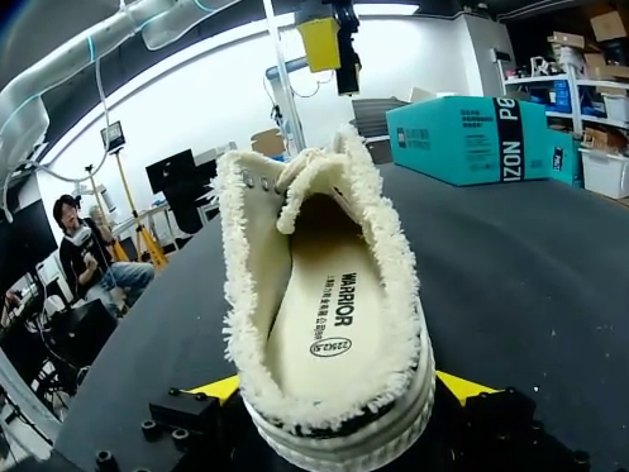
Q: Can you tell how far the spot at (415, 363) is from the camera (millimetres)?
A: 58 mm
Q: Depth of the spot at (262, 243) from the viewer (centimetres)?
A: 12.5 cm
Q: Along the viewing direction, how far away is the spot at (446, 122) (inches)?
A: 13.6 in
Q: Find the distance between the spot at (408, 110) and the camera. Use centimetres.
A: 48.5 cm
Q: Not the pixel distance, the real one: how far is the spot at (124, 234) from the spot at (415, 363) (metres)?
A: 3.731 m
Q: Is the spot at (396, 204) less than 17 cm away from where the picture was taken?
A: no
